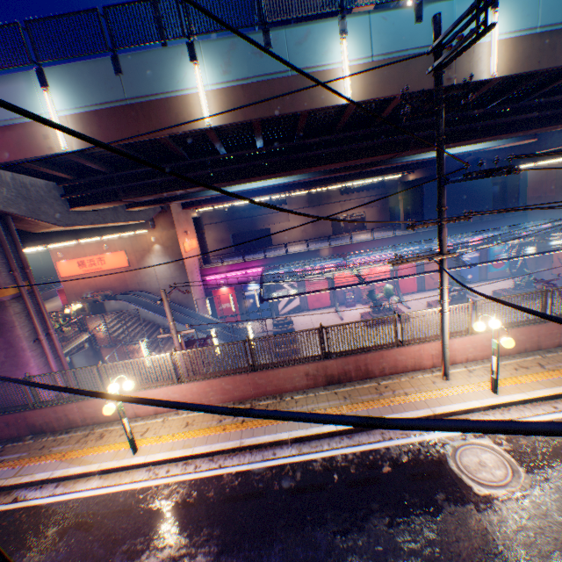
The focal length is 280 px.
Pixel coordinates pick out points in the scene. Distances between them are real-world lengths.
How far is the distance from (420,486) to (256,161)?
42.4 feet

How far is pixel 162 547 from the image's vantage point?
5.91 metres

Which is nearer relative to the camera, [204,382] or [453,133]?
[204,382]

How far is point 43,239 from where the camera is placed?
13414 millimetres

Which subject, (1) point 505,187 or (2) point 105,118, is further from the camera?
(1) point 505,187

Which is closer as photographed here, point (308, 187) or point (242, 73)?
point (242, 73)

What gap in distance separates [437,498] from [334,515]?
2.22 meters

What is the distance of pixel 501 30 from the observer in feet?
30.8

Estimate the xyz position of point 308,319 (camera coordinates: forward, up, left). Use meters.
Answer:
(31.33, -4.26, -3.08)

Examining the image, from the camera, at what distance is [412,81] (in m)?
9.70

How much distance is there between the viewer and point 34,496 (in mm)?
7648

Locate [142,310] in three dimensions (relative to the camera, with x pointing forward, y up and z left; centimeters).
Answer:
(2394, -251, 1178)

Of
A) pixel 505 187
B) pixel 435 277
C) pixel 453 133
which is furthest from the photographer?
pixel 505 187

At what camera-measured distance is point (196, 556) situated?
565 cm

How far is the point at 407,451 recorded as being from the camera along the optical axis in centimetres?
711

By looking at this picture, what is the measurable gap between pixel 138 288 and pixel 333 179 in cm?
2278

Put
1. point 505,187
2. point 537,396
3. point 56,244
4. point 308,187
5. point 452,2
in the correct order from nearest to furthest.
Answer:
point 537,396 < point 452,2 < point 56,244 < point 308,187 < point 505,187

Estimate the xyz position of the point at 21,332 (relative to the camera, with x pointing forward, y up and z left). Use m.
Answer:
(10.78, -1.97, 9.96)

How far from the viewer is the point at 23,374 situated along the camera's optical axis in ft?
36.4

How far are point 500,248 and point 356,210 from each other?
23.9 metres

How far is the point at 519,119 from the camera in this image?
42.7 feet

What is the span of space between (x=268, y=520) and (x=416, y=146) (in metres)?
15.3

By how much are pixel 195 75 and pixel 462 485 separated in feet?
44.6
